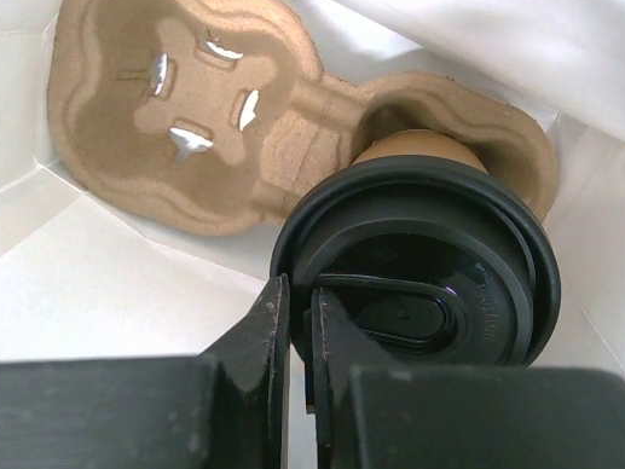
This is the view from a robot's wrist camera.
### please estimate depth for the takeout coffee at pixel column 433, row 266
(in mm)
Estimated at 136 mm.

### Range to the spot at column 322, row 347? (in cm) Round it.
9 cm from the camera.

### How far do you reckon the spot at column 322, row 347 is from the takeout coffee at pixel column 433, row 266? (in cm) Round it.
Close to 5 cm.

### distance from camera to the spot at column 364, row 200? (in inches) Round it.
The camera is 5 in from the spot at column 364, row 200.

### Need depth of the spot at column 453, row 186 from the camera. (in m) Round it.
It's 0.13 m away.

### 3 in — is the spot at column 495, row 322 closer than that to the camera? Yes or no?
No

